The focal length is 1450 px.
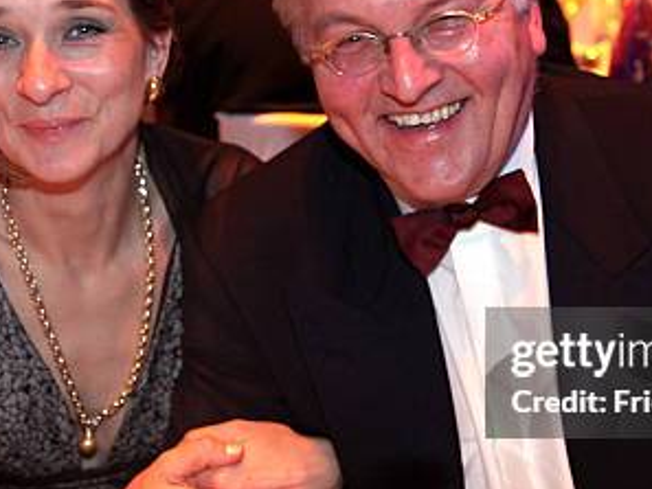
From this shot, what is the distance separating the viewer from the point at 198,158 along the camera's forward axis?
7.47 ft

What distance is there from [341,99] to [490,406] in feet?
1.47

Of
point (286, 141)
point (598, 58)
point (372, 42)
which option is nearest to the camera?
point (372, 42)

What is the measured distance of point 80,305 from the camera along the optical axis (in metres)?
2.22

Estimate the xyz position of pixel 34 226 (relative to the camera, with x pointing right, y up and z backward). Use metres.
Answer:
(-0.44, 0.03, -2.19)

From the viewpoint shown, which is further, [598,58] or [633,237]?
[598,58]

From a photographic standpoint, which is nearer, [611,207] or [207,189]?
[611,207]

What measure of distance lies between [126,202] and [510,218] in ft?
2.22

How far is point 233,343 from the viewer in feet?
6.29

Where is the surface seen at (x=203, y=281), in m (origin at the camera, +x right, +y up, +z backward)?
(-0.17, -0.05, -1.96)

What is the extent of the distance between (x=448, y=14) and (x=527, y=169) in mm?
284

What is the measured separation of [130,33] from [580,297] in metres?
0.72

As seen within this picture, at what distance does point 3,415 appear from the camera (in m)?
2.16

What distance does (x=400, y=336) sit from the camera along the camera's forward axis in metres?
1.86

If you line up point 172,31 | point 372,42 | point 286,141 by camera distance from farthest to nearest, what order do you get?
1. point 286,141
2. point 172,31
3. point 372,42

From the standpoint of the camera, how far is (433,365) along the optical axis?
6.11 ft

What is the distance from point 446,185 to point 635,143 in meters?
0.27

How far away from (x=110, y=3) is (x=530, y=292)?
694 mm

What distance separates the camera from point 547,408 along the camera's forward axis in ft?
6.06

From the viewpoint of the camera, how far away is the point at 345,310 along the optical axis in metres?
1.87

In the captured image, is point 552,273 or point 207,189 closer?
point 552,273

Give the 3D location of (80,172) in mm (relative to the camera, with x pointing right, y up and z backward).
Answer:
(-337, 100, -1996)

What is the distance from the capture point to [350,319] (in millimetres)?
1869
